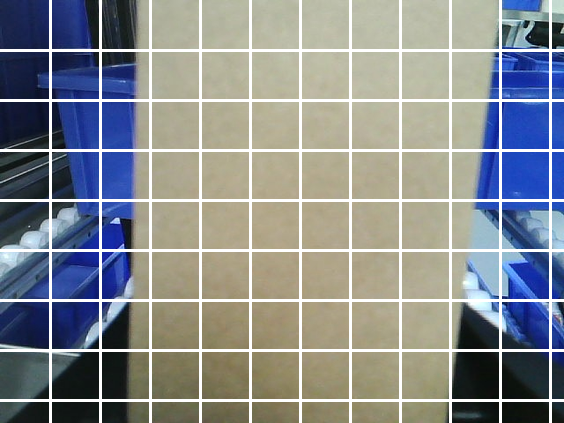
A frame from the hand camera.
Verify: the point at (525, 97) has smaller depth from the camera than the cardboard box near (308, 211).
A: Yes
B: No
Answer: B
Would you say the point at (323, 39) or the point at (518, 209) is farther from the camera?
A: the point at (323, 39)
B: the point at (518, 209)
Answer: B
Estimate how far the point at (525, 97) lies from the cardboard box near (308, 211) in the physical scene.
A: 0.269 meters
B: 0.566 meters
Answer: B
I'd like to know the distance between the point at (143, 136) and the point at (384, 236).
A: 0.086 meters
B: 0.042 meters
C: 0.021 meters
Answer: B
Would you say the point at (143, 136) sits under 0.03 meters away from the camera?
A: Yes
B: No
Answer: B
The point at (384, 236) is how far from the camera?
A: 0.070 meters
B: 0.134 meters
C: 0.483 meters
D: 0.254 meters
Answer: A
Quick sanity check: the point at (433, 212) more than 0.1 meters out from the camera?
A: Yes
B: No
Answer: B
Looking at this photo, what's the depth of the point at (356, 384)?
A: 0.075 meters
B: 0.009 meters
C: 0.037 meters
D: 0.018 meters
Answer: A
